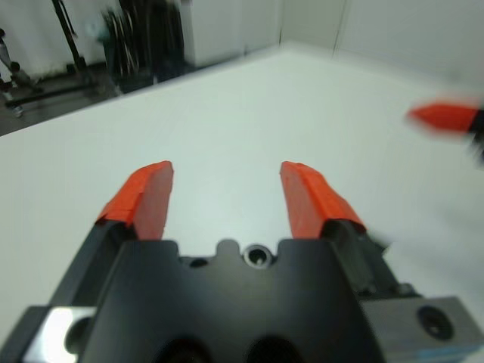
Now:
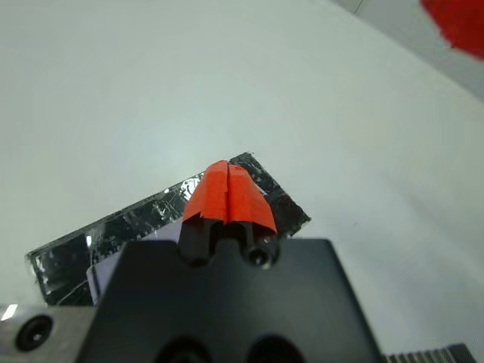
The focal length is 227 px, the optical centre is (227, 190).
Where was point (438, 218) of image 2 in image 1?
[467, 217]
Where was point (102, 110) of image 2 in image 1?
[231, 210]
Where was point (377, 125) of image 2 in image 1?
[397, 158]
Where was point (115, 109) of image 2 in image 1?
[237, 207]
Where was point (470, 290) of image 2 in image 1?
out of view
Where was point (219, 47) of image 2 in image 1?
[266, 140]
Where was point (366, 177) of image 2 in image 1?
[404, 202]
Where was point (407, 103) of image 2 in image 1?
[415, 129]
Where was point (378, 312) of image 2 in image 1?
[442, 290]
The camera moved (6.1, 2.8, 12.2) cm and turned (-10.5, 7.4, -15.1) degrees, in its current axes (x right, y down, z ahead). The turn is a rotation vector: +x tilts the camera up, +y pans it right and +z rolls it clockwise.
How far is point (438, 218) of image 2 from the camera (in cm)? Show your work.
Match in image 1: (467, 217)
Lens distortion: too large to triangulate
Depth by eye ≈ 21.6 cm
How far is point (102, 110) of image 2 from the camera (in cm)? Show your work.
Match in image 1: (231, 210)
Lens distortion: small
Corrected for the turn = (231, 210) rotated by (10.5, -7.4, 15.1) degrees = (202, 165)
Shift in x = 202 - 102 = 100 px
Pixels from centre = 202 - 227 = -25 px
Depth = (focal length · move right - pixels from centre · move ahead) / shift = (227 · 6.1 - (-25) · 12.2) / 100 = (1384.7 - (-305)) / 100 = 1689.7 / 100 = 16.9 cm
